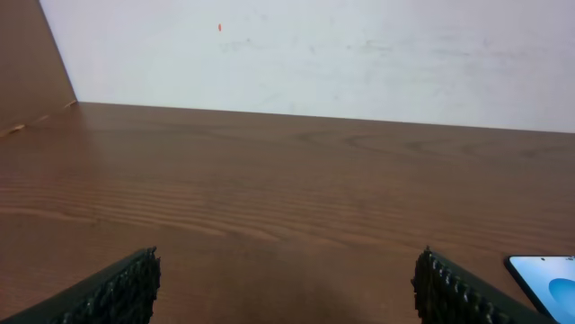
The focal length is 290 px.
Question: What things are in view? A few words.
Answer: Tabletop, white wall, gripper fingers, blue black-edged object

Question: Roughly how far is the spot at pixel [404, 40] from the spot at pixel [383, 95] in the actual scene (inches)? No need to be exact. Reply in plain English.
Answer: As the crow flies, the spot at pixel [404, 40] to the spot at pixel [383, 95] is 4 in.

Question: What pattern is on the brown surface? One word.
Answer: Woodgrain

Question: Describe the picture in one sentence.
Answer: A mostly bare brown tabletop sits in front of a white wall, with two dark gripper fingers at the bottom and part of a blue, black-edged object at the right.

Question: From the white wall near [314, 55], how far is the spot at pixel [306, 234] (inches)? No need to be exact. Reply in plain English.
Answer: The white wall near [314, 55] and the spot at pixel [306, 234] are 14 in apart.

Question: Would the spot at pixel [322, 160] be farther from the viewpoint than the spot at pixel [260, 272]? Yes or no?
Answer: yes

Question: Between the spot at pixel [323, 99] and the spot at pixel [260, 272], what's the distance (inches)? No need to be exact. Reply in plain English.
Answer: The direct distance between the spot at pixel [323, 99] and the spot at pixel [260, 272] works out to 16 in.

